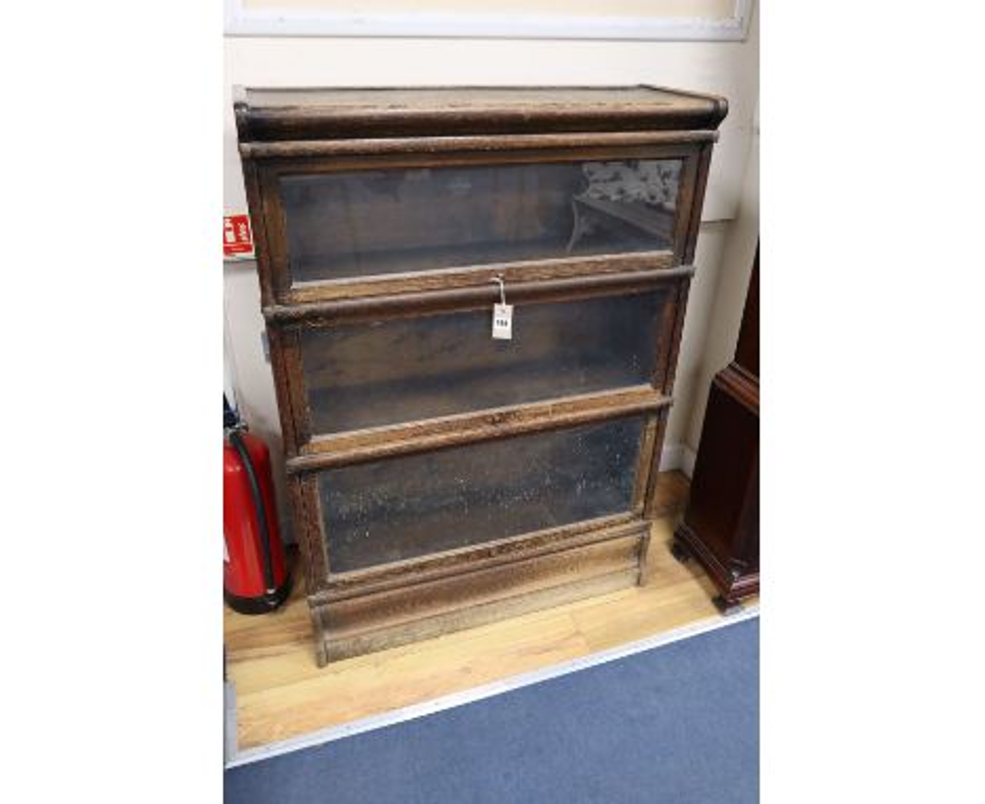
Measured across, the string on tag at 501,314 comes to 3.6 cm.
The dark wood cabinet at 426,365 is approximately 81.4 cm in width.
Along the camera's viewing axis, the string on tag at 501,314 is 170.5 cm out.
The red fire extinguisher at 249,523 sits 197.5 cm from the camera.
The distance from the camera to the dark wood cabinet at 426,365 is 182.8 cm.
